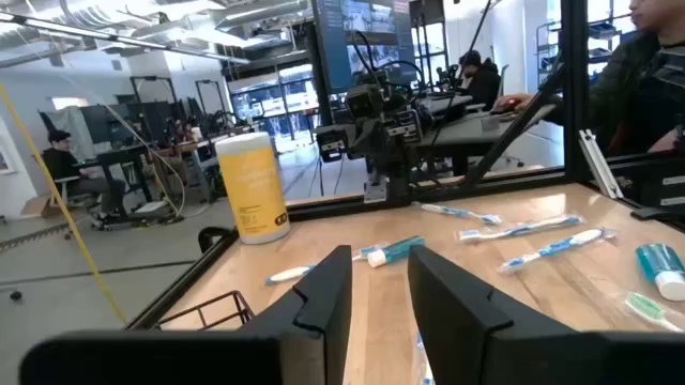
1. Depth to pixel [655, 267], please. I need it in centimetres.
About 36.5 cm
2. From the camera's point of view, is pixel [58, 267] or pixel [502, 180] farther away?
Pixel [58, 267]
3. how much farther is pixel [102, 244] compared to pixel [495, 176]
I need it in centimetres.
About 315.2 cm
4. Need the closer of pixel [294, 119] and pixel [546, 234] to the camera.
Pixel [546, 234]
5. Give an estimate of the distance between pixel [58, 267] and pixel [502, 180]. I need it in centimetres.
About 421.9 cm
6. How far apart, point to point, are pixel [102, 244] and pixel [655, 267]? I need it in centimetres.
About 474.5 cm
